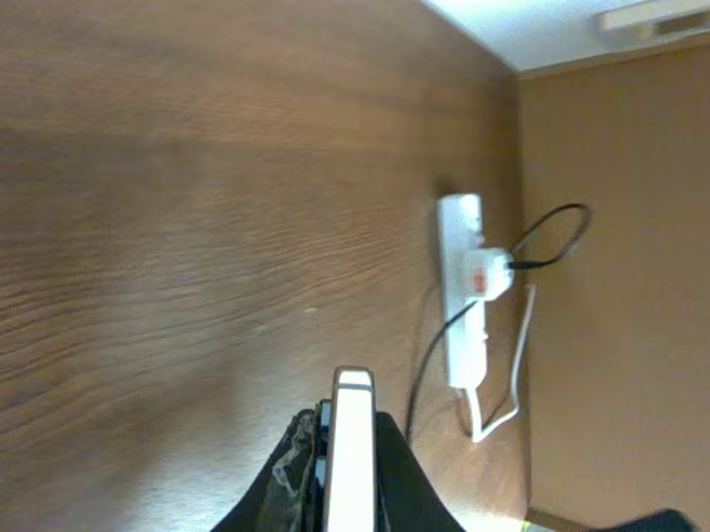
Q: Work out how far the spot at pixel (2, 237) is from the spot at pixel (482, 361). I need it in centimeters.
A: Going straight from the spot at pixel (2, 237) to the spot at pixel (482, 361) covers 47.0 cm.
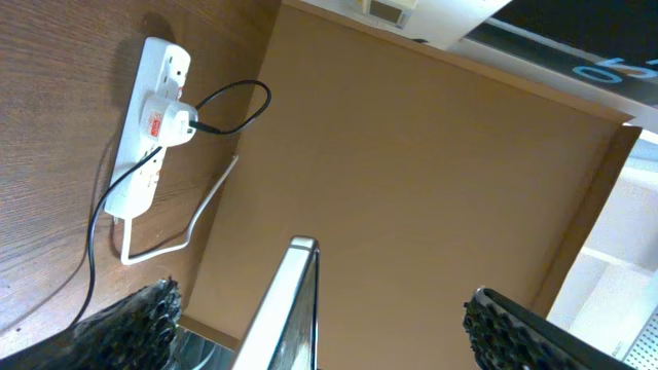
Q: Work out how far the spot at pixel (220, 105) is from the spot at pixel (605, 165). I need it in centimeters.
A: Going straight from the spot at pixel (220, 105) to the spot at pixel (605, 165) covers 78.2 cm.
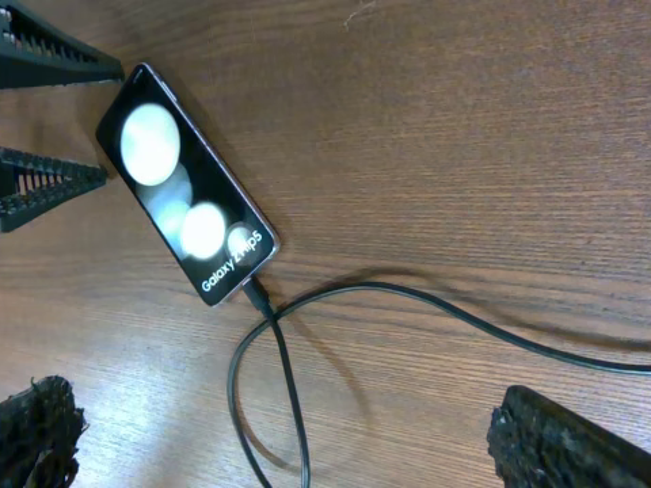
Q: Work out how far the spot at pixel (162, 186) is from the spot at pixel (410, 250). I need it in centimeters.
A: Going straight from the spot at pixel (162, 186) to the spot at pixel (410, 250) covers 17.4 cm.
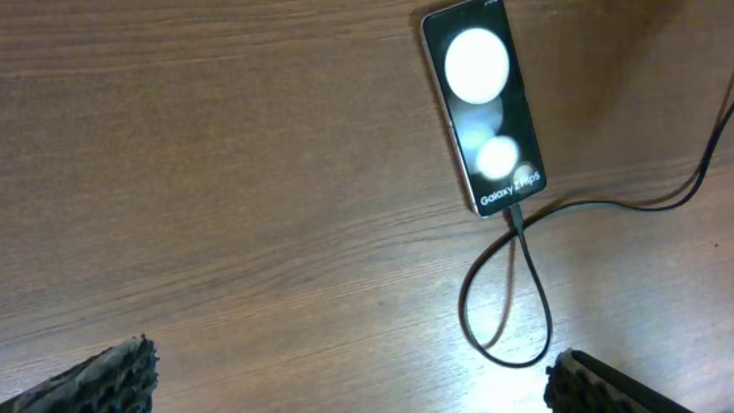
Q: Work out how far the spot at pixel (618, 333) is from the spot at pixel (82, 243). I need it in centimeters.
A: Going straight from the spot at pixel (618, 333) to the spot at pixel (82, 243) covers 48.8 cm.
